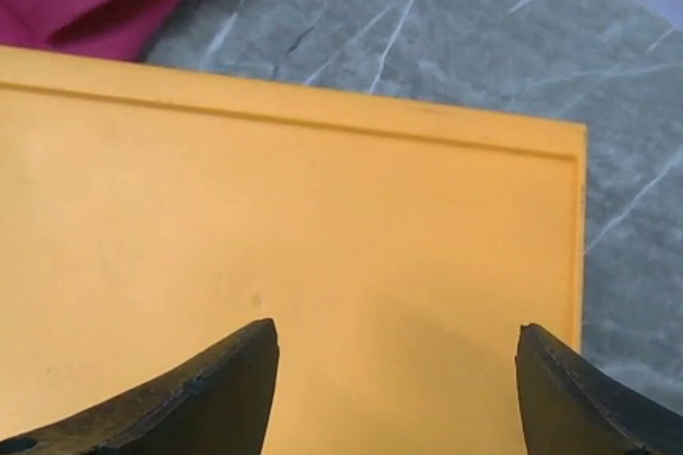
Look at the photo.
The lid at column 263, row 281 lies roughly 84 millimetres from the fingertips.
